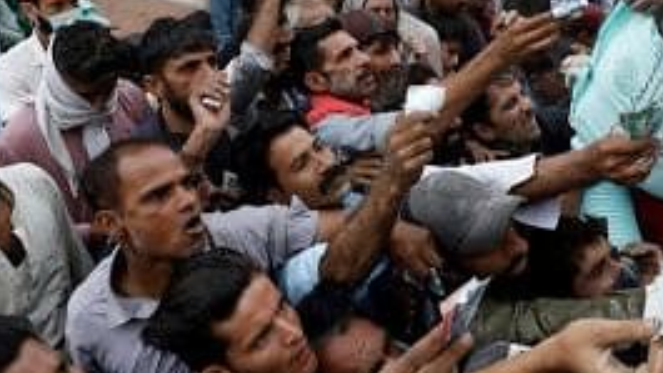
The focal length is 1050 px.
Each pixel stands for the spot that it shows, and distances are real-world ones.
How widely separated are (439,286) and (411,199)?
285 millimetres

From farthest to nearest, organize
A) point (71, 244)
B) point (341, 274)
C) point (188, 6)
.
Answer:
point (188, 6)
point (71, 244)
point (341, 274)

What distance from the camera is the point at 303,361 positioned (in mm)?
2189

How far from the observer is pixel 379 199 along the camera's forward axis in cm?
263

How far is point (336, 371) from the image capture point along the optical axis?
2.35 metres

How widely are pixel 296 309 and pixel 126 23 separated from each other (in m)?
9.17

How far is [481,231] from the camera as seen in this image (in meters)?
2.63

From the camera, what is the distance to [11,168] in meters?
3.17

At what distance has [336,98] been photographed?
411cm

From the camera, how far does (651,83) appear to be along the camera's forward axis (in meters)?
3.16

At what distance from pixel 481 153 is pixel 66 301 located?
157cm

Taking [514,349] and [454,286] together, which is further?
[454,286]

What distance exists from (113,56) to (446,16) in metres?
2.52

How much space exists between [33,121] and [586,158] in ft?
6.23

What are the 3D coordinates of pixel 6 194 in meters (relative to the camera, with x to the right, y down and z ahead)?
(-0.86, 0.02, 2.97)

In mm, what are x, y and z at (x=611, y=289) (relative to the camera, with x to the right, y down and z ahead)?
(776, 285, 2828)

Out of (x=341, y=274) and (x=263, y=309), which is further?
(x=341, y=274)

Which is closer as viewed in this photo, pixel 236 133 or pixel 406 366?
pixel 406 366

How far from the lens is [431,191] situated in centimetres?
274

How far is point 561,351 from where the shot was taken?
171 centimetres

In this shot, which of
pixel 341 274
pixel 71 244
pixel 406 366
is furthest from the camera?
pixel 71 244

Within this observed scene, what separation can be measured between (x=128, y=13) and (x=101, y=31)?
8.26 metres

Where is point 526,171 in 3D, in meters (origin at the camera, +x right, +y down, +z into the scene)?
(0.53, -0.04, 2.83)
